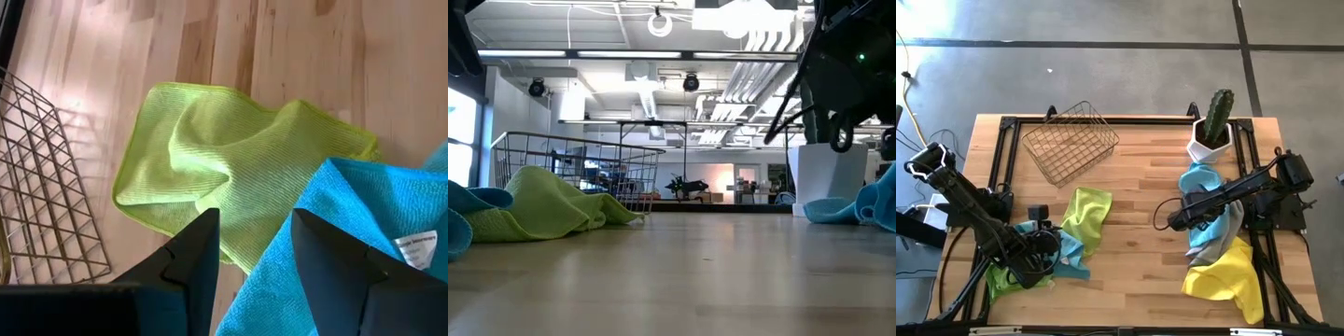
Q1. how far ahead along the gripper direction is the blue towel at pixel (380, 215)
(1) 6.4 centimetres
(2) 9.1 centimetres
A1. 1

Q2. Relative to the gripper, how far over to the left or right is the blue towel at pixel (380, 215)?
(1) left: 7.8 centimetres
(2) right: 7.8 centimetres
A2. 2

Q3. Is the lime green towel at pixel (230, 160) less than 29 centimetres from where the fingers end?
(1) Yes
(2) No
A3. 1

